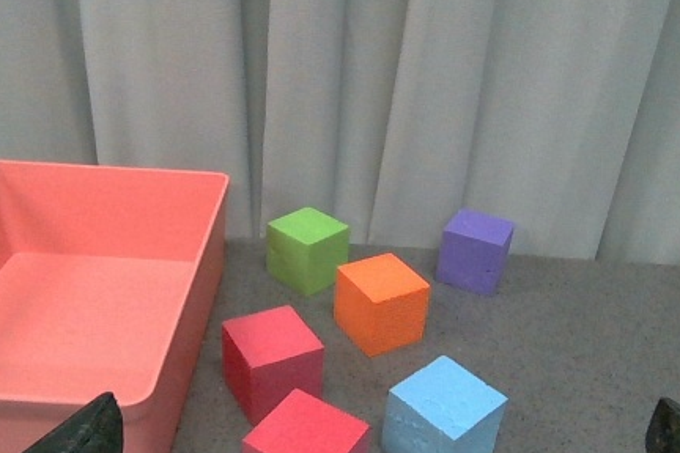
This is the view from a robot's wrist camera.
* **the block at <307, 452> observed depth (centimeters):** 38.3
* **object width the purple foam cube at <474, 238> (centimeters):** 6.6
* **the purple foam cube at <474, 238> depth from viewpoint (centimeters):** 63.1
